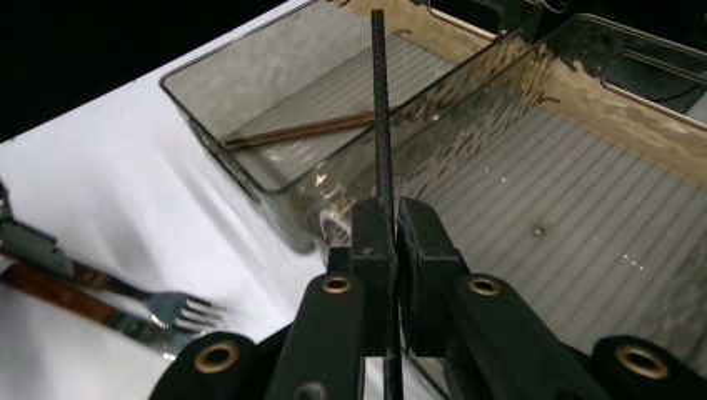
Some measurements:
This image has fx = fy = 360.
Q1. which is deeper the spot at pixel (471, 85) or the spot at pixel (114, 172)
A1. The spot at pixel (114, 172).

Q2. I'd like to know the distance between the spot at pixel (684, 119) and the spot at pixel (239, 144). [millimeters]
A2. Approximately 340 millimetres.

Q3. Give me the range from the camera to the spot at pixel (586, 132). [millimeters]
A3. Approximately 294 millimetres.

